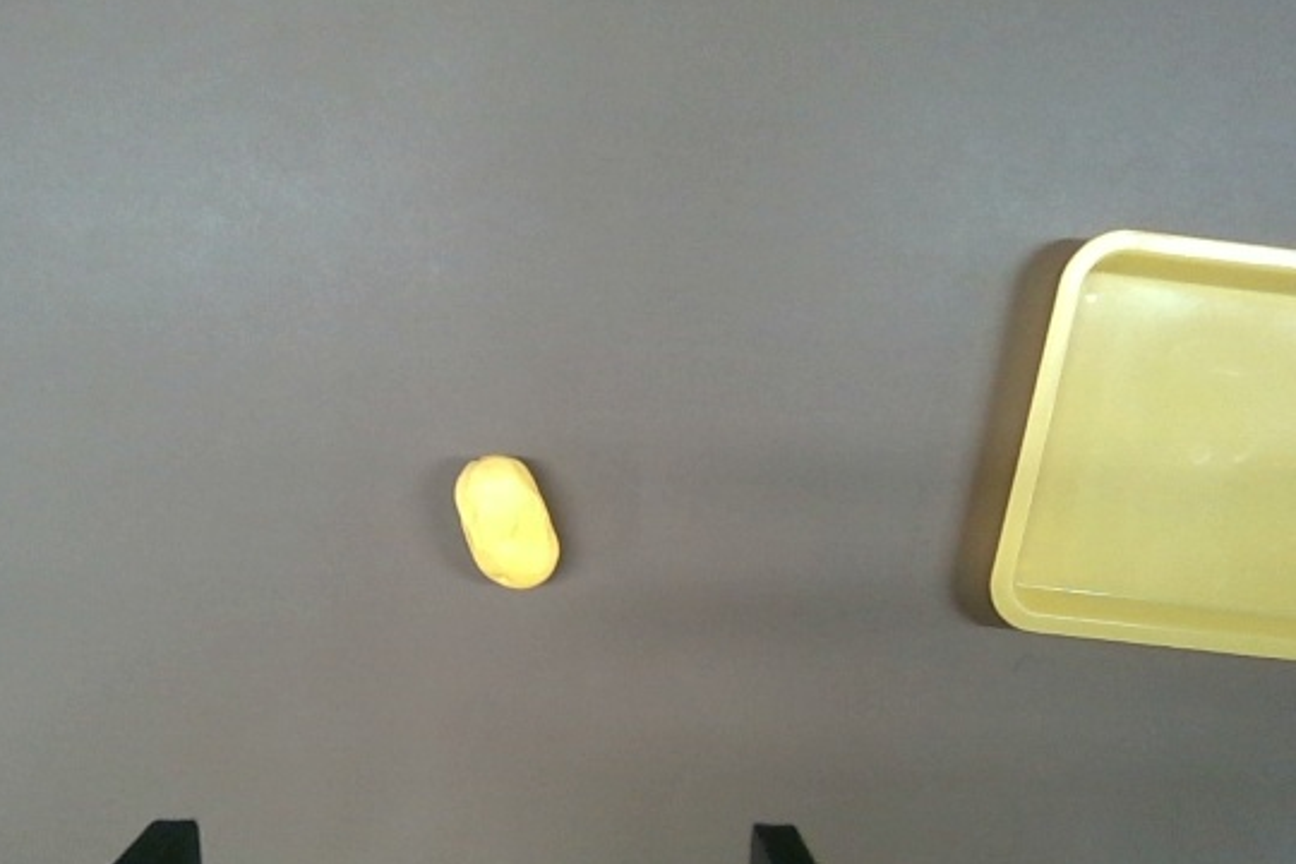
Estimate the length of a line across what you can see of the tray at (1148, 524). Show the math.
Physical size ~ 26.1 cm
Edge pixels: (1141, 640), (1182, 239)
Apparent size = sqrt((1182 - 1141)**2 + (640 - 239)**2) = 403 px
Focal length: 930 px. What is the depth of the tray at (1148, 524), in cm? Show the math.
Distance = focal length * physical size / apparent size = 930 * 26.1 / 403 = 60.2 cm
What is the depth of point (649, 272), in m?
0.593
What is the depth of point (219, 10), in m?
0.559
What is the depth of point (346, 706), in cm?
66.2
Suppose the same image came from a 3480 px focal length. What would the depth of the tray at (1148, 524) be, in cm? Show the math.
Distance = focal length * physical size / apparent size = 3480 * 26.1 / 403 = 225.4 cm
